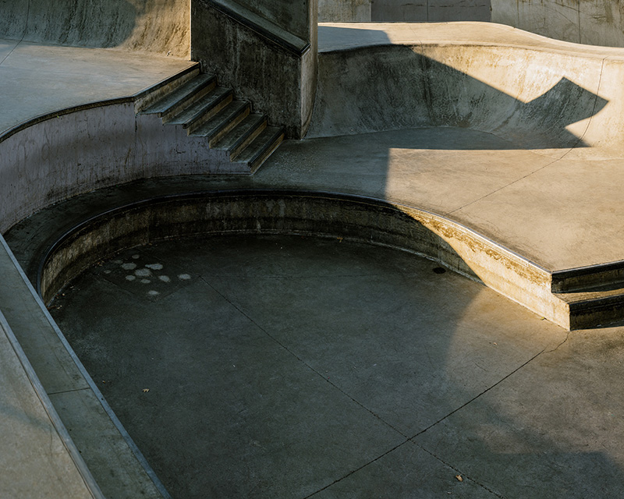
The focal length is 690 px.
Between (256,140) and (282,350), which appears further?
(256,140)

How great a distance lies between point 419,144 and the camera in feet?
34.2

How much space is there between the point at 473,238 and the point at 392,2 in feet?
38.6

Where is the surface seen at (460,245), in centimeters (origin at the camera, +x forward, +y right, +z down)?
(767, 166, -4)

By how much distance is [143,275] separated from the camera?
24.8 feet

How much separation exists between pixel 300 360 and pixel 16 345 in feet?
9.32

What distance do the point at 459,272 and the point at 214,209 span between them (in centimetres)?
308

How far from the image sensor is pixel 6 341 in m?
3.88

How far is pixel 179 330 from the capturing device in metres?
6.60

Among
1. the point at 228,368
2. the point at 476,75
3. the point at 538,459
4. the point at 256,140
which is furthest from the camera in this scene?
the point at 476,75

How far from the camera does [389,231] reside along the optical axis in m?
8.36

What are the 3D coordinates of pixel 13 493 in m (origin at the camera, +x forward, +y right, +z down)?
(3.13, -1.36, 1.11)

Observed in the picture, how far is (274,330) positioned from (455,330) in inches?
68.7

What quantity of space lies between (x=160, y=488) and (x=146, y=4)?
9276mm

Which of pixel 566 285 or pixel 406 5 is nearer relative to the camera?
pixel 566 285

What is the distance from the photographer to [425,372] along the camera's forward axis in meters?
6.04

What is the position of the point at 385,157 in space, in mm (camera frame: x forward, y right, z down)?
(9773, 1046, -1301)

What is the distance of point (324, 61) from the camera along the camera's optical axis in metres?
11.3

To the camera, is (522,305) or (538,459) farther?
(522,305)

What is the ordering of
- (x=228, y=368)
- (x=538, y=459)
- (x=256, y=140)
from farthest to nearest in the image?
(x=256, y=140)
(x=228, y=368)
(x=538, y=459)

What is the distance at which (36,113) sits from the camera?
767 centimetres

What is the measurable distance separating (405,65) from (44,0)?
625cm

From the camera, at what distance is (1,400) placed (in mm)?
3543
